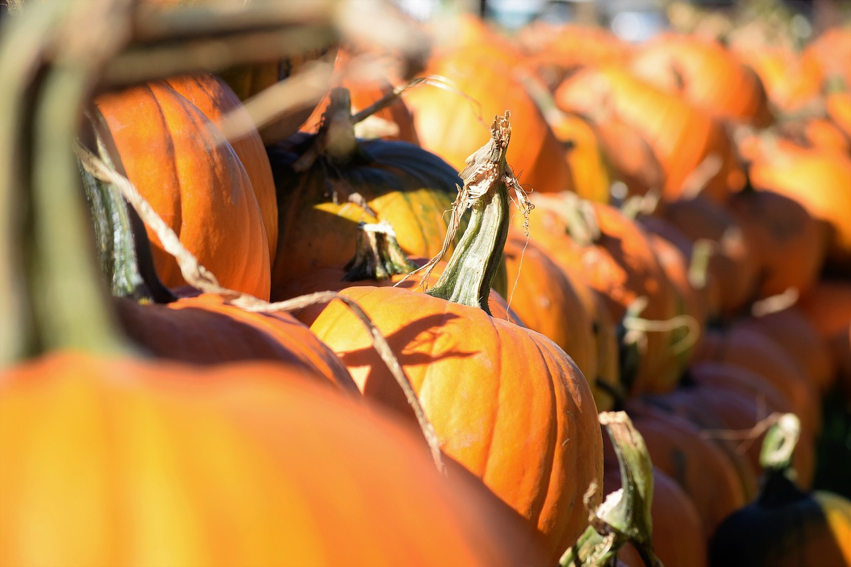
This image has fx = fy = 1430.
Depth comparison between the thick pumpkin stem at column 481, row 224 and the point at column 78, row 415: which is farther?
The thick pumpkin stem at column 481, row 224 lies farther out.
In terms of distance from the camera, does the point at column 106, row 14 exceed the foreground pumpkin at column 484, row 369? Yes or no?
no
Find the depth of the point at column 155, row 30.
It's about 72.5 cm away.
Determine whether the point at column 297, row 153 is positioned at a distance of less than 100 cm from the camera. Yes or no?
no
